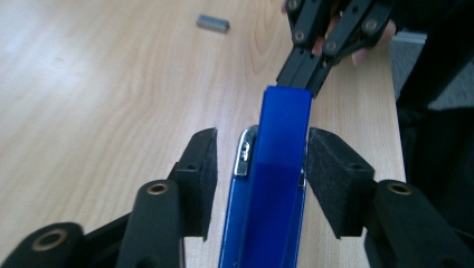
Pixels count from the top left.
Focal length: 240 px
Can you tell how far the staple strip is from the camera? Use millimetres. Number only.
273
